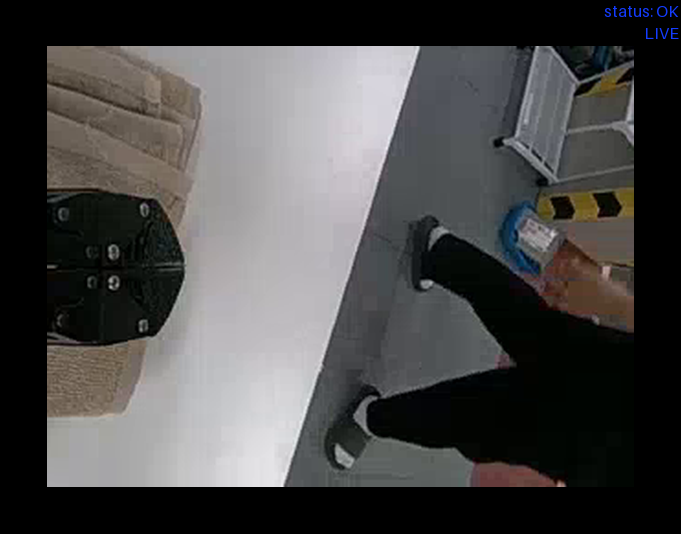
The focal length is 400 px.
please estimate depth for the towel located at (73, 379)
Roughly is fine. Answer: 0.2m
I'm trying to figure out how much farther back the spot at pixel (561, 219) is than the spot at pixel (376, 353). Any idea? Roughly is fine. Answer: 0.5m
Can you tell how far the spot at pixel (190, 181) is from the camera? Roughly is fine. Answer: 0.3m
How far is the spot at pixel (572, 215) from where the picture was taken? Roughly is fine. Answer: 1.9m
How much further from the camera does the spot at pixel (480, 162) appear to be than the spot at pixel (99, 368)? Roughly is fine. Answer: 1.5m
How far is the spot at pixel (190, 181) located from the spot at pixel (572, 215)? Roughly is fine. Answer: 2.1m
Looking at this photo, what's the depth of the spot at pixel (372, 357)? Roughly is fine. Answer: 1.4m
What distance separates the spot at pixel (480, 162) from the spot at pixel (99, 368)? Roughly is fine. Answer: 1.8m
